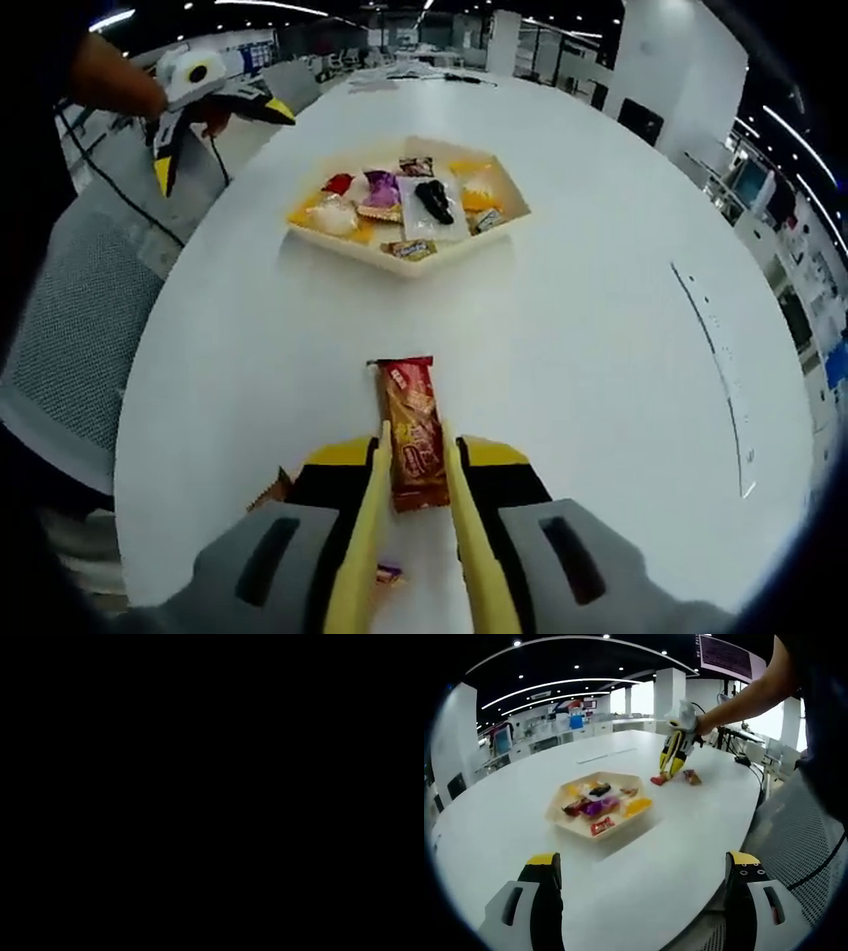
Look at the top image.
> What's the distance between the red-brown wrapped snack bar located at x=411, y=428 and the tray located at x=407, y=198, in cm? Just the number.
18.6
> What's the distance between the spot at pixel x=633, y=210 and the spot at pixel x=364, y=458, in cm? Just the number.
43.3
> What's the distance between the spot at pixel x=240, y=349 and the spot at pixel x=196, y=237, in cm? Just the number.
19.4
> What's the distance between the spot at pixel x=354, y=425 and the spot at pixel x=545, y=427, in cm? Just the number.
11.1
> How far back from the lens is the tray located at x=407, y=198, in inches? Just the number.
8.9
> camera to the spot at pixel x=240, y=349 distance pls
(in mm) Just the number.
167
